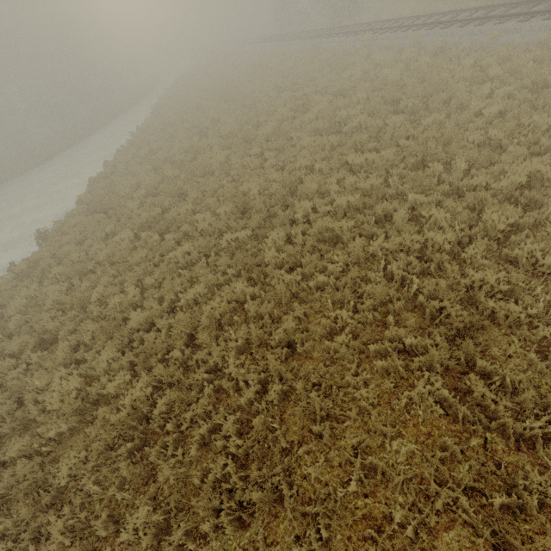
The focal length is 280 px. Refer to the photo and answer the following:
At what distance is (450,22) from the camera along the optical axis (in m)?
14.3

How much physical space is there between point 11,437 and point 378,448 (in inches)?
323

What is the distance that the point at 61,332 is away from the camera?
800cm

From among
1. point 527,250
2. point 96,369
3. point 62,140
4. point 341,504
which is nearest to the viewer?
point 341,504

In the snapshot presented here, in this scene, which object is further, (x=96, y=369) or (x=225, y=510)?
(x=96, y=369)

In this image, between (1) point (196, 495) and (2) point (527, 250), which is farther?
(2) point (527, 250)

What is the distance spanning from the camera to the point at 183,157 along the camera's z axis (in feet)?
49.5

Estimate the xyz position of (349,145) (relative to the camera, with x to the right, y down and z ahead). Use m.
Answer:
(2.55, -4.48, 9.53)

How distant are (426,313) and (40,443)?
8.34 m

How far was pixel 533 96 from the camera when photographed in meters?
8.10

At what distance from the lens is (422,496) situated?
3602 mm

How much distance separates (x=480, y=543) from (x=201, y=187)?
1195 centimetres

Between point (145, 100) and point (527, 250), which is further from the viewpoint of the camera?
point (145, 100)

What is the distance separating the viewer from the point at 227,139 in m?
14.9

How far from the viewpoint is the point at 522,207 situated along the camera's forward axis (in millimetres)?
6102

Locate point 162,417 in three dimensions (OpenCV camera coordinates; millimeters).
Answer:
(-2238, 2816, 5445)

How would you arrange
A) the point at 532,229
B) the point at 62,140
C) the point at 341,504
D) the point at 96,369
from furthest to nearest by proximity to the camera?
the point at 62,140, the point at 96,369, the point at 532,229, the point at 341,504

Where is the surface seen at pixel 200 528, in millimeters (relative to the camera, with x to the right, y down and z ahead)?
(-1133, 3801, 4145)

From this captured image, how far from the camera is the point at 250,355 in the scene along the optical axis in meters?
5.85
